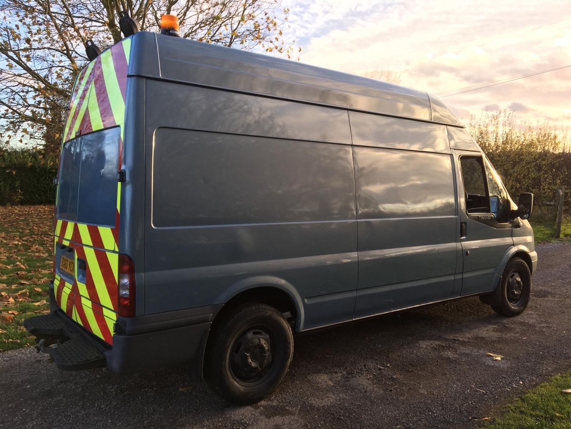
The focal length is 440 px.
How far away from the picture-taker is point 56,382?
3.64 meters

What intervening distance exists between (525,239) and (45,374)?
551 centimetres

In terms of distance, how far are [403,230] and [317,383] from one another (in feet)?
5.34

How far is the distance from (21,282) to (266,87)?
17.5 feet

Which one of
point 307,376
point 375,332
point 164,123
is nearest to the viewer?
point 164,123

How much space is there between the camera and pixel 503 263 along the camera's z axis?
526 centimetres

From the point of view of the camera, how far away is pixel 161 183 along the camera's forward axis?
2.91 m

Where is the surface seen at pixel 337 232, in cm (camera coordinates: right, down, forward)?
(45, 16, 378)

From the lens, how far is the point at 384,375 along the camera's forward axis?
3834 mm

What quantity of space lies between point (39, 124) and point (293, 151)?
9232mm

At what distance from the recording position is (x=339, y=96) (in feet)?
12.9

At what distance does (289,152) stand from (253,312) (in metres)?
1.29

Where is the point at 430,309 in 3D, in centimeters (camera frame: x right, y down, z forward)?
(191, 125, 584)

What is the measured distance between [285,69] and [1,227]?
11.4 metres

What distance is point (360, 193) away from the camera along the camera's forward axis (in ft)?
13.0

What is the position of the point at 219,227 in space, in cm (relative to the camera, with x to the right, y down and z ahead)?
(-47, 9, 313)

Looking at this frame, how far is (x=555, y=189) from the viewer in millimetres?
14891

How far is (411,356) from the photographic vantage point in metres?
4.24

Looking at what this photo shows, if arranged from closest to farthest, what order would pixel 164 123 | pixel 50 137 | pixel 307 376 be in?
pixel 164 123
pixel 307 376
pixel 50 137

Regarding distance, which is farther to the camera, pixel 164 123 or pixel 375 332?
pixel 375 332

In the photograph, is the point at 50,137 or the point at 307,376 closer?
the point at 307,376

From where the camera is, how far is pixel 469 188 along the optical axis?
5.11 metres

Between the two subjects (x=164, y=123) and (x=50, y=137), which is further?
(x=50, y=137)
